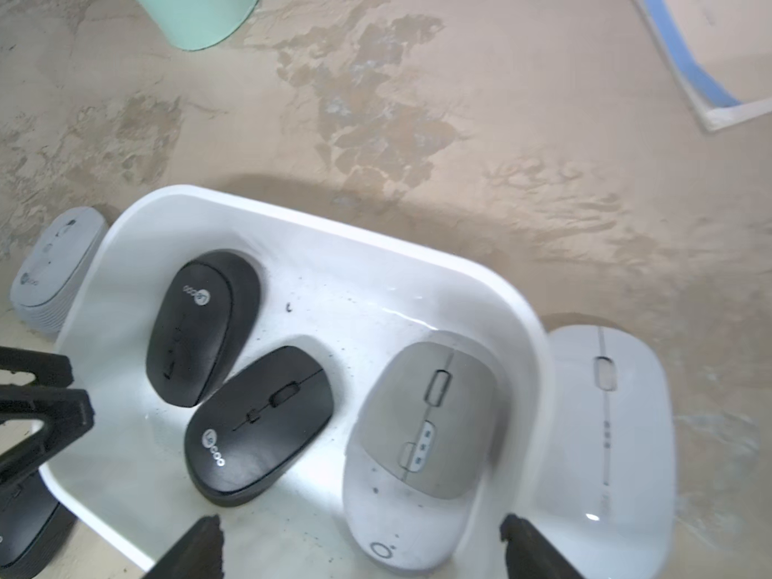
the storage box at <384, 271> offset from gripper (L/R) = 10 mm to the right
end effector to the white mouse at <58, 265> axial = 211 mm
the white mouse at <58, 265> left/right of gripper = Left
gripper tip distance to the end black mouse at <205, 326> = 175 mm
gripper advance to level with the storage box at <384, 271> = 125 mm
